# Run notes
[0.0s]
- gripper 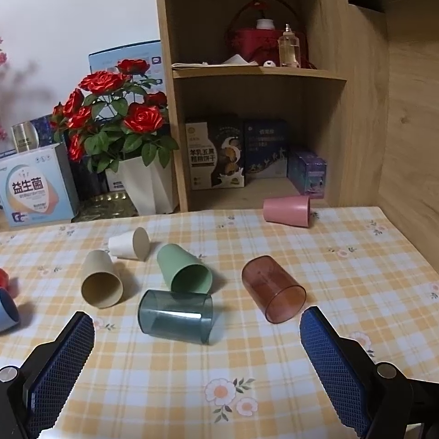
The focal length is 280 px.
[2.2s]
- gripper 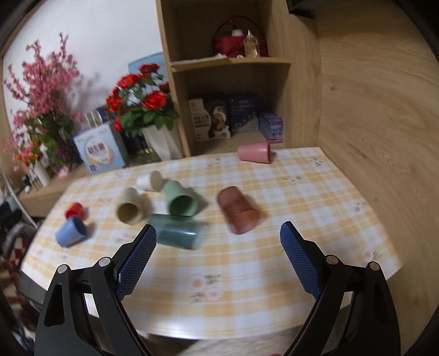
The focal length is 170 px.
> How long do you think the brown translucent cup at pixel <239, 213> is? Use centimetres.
close to 10.8 cm
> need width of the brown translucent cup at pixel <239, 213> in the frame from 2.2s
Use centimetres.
I'd say 6.2 cm.
